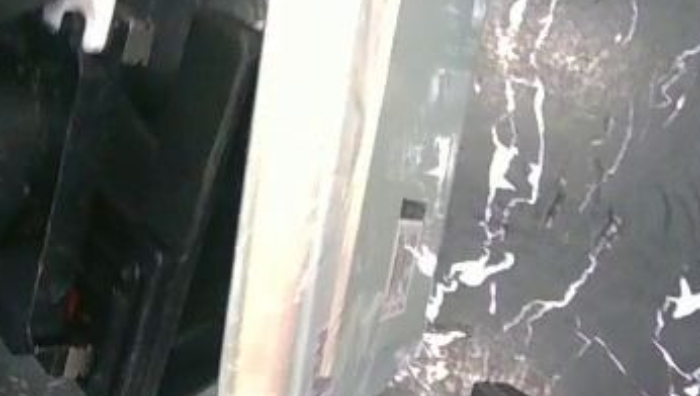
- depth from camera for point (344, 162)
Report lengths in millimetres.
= 179
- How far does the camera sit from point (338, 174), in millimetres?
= 177
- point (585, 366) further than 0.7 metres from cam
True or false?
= false
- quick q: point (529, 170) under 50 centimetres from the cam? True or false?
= true
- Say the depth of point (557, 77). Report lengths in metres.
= 0.322
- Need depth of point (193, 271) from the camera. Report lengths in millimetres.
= 197
